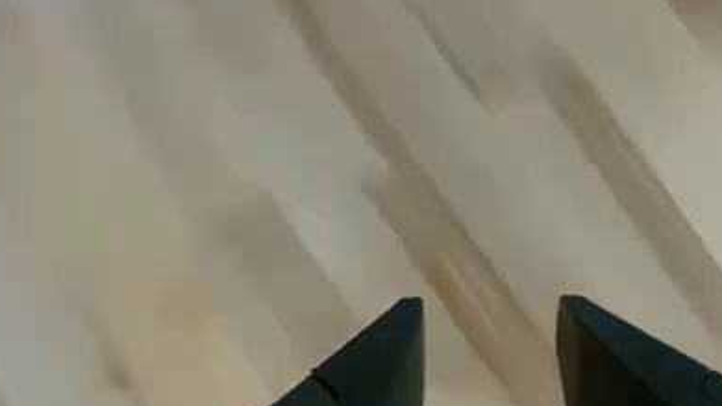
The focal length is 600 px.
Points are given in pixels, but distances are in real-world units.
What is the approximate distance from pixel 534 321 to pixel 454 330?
0.03m

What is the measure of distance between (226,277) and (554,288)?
0.13 meters

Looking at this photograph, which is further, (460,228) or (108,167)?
(108,167)

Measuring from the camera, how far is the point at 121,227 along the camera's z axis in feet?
0.87

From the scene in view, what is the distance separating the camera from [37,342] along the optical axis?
265 mm

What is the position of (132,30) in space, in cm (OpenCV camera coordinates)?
(-9.6, -7.3, 27.4)

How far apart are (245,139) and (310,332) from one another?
8.4 cm

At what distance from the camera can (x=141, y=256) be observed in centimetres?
26.2

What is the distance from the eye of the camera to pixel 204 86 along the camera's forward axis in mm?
267

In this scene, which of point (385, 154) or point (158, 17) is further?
point (158, 17)

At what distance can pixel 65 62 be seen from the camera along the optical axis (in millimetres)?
277

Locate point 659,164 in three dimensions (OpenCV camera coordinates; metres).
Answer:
(0.123, -0.016, 0.233)

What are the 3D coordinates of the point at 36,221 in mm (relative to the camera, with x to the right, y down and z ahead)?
(-134, 8, 271)

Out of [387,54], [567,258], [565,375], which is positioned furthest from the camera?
[387,54]

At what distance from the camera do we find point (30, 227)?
27.1cm

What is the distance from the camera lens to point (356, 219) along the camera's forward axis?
25.1 cm

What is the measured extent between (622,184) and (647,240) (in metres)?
0.03

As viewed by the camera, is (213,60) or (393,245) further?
(213,60)

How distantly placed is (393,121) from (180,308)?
11.7 cm

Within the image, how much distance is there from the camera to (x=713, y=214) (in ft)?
0.75

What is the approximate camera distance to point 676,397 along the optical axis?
0.06m

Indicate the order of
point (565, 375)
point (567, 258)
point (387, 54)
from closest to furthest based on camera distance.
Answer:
point (565, 375) < point (567, 258) < point (387, 54)

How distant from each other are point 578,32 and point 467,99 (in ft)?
0.18
